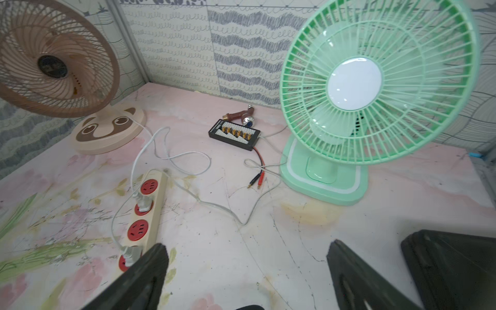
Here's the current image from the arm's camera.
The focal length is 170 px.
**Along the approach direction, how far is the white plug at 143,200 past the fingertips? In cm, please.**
The white plug at 143,200: 19.8 cm.

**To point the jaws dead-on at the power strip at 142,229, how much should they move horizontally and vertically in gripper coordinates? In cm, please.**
Move 19.6 cm left and 18.1 cm down.

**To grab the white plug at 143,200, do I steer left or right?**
Left.

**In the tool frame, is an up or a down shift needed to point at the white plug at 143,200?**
Shift down.

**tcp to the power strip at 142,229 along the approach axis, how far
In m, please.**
The power strip at 142,229: 0.166 m.

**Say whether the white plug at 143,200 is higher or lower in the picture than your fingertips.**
In the picture, the white plug at 143,200 appears higher than the fingertips.

